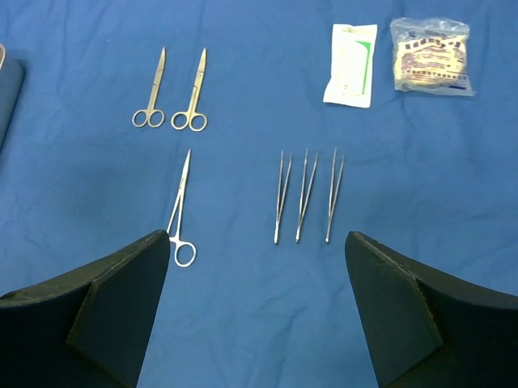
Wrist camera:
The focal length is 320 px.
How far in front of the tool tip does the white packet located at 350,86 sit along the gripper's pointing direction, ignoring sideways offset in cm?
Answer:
Approx. 30.0 centimeters
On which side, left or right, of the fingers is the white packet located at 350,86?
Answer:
Right
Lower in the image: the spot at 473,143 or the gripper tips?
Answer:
The gripper tips
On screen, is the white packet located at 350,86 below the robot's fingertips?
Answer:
No
